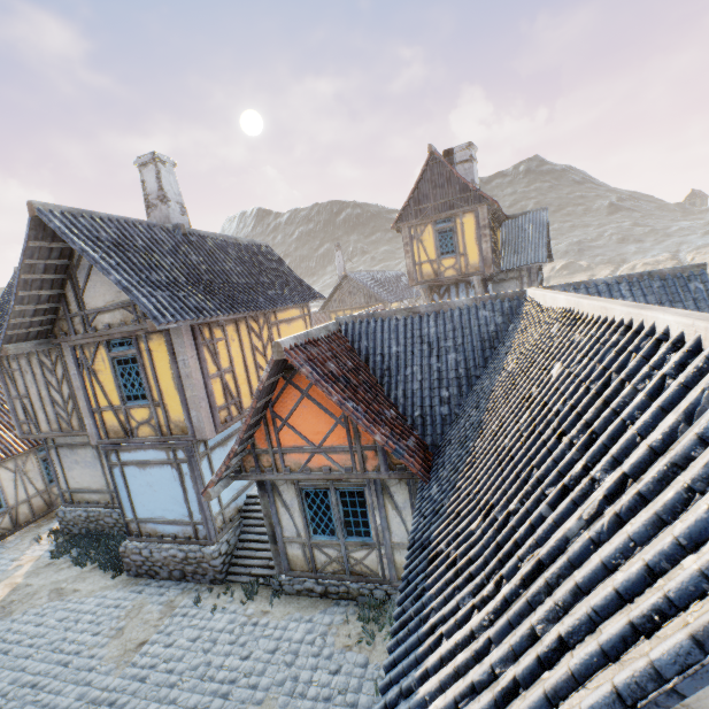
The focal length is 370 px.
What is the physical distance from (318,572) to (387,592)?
67.9 inches

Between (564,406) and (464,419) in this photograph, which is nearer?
(564,406)

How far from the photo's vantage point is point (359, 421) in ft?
21.2

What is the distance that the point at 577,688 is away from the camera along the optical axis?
1.69m

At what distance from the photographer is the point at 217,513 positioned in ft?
33.3

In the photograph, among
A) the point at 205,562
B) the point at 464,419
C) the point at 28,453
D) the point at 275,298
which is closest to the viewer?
the point at 464,419

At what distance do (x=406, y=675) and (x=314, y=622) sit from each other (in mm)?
6171

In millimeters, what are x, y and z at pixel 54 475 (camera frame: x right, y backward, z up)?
(-11033, -13468, -4443)

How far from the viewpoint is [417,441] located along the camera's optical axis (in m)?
7.14

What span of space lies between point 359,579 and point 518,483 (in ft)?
22.3

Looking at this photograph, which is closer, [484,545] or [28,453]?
[484,545]

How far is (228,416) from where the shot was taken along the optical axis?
10121 mm

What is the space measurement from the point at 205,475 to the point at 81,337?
490 cm

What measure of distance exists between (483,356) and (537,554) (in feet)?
18.7

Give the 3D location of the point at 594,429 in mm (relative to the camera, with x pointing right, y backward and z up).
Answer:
(1753, -2684, -547)

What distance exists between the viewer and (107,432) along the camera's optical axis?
1027cm

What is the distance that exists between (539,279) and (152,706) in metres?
23.4

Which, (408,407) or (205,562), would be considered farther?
(205,562)

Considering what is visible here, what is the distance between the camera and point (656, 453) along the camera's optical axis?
2079mm

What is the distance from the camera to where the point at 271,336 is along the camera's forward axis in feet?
42.1

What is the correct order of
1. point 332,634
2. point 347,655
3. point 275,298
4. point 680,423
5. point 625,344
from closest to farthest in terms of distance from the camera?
point 680,423, point 625,344, point 347,655, point 332,634, point 275,298

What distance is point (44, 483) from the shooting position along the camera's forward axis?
15.6 metres

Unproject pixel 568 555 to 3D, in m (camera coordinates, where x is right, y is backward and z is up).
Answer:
(1.28, -2.19, -1.20)
